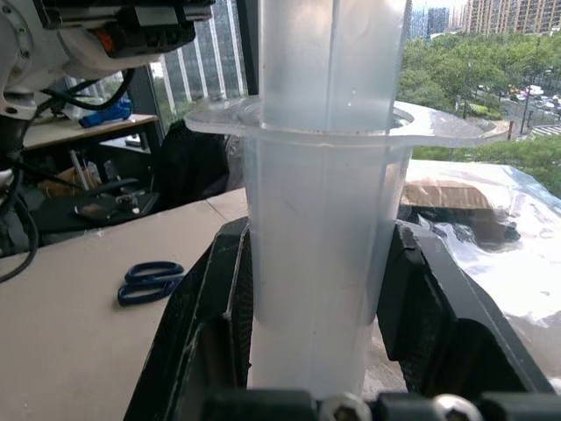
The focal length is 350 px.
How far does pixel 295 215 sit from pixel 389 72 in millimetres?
33

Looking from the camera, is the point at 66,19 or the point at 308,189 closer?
the point at 308,189

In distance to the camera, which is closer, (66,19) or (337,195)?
(337,195)

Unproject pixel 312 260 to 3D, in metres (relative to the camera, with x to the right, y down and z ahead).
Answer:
(0.008, 0.011, 0.075)

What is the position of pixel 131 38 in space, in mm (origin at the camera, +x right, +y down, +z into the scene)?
(-74, -89, 176)

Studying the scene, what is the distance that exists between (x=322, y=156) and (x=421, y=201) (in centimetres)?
30.2

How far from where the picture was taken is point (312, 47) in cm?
6.3

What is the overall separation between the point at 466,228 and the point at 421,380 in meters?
0.283

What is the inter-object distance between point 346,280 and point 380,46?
0.048 m

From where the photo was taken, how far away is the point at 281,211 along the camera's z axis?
0.073 m

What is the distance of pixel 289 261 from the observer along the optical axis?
7.6 cm

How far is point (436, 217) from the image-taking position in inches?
12.85

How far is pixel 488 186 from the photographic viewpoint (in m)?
0.321

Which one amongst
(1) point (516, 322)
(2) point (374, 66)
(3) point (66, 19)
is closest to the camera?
(2) point (374, 66)

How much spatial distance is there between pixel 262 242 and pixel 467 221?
291mm

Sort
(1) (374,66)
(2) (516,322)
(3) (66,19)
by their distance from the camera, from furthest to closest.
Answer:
(2) (516,322)
(3) (66,19)
(1) (374,66)

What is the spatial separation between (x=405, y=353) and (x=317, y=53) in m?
0.063

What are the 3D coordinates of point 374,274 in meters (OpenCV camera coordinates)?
(0.022, 0.015, 0.079)

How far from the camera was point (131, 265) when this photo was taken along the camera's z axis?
1.485 feet

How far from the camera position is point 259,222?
0.255 ft

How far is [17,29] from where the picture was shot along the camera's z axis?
0.190m

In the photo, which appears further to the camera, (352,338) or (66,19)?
(66,19)

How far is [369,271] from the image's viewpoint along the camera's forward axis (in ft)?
0.254
